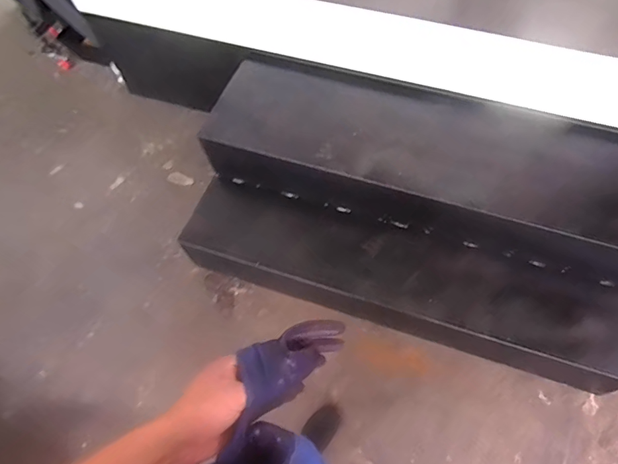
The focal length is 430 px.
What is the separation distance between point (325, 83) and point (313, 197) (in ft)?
1.252

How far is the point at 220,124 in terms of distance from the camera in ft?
5.039

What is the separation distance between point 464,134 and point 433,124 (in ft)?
0.371

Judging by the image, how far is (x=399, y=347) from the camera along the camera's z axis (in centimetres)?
142.7

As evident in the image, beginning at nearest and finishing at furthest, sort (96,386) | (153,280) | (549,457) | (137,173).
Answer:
(549,457)
(96,386)
(153,280)
(137,173)

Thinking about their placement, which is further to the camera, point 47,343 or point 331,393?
point 47,343

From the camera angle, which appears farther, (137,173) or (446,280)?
(137,173)

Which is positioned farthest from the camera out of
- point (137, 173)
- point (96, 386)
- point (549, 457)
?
point (137, 173)

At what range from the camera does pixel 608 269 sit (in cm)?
123.1

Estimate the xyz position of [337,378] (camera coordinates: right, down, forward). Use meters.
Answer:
(0.097, 0.496, 1.414)

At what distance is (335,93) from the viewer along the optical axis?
1.405 meters

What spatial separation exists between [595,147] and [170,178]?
5.409 feet

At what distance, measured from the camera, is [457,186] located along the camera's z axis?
144.6cm

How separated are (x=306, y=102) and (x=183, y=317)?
0.918m

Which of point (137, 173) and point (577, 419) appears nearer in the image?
point (577, 419)

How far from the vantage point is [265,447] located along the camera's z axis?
1.352 feet

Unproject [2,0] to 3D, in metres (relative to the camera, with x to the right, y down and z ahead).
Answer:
(-1.480, -1.120, 2.350)

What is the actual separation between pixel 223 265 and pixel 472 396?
101.4 cm

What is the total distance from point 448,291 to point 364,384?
0.421 meters

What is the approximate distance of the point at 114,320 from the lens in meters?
1.700

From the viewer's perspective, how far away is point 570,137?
1.299 m

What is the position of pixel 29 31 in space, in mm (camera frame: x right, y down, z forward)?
(-1320, -949, 2276)

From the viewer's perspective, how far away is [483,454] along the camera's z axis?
122.2 cm
